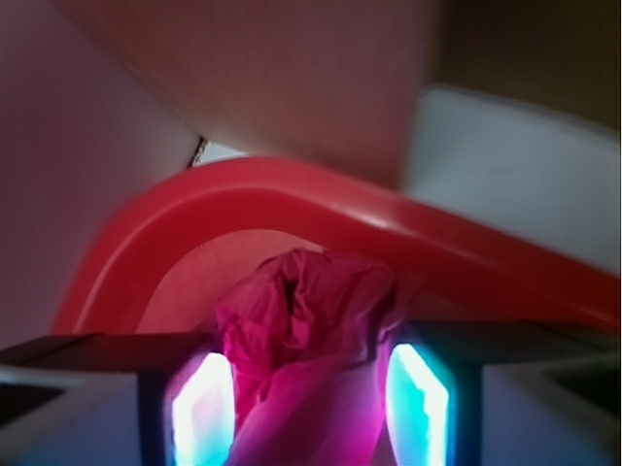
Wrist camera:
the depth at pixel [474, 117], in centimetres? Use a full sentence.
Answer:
The distance between the lens and pixel [474, 117] is 9.7cm.
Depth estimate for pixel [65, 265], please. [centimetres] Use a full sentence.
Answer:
In this image, the depth of pixel [65, 265] is roughly 9.3cm.
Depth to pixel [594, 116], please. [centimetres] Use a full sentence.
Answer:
Pixel [594, 116] appears at a camera distance of 8.5cm.
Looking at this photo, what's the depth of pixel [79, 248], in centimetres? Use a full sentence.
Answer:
Pixel [79, 248] lies at roughly 9.5cm from the camera.
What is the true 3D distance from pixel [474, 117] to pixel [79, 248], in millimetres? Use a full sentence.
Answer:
Pixel [474, 117] and pixel [79, 248] sit about 129mm from each other.
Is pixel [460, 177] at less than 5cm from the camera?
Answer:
no
